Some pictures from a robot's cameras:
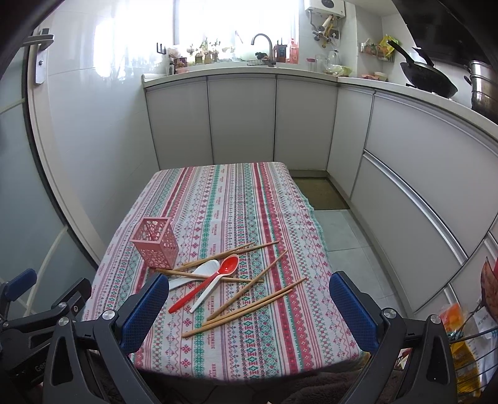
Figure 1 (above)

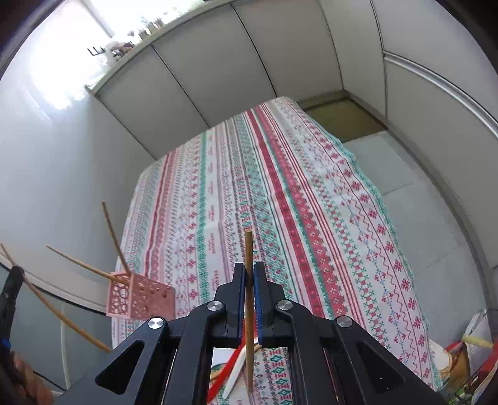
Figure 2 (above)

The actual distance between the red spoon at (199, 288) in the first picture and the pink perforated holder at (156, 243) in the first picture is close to 127 millimeters.
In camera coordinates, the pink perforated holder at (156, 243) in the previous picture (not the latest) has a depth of 344 millimeters.
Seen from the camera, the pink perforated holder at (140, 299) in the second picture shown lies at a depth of 237 millimeters.
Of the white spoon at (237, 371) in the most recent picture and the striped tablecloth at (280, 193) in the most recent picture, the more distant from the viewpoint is the striped tablecloth.
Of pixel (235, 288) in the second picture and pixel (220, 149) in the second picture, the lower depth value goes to pixel (235, 288) in the second picture.
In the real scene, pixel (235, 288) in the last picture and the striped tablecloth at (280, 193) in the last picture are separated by 252 millimeters, point to point.
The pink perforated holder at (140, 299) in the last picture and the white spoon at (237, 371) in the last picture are 176 millimeters apart.
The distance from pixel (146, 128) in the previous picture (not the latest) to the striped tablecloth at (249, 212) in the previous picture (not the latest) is 942 millimeters.
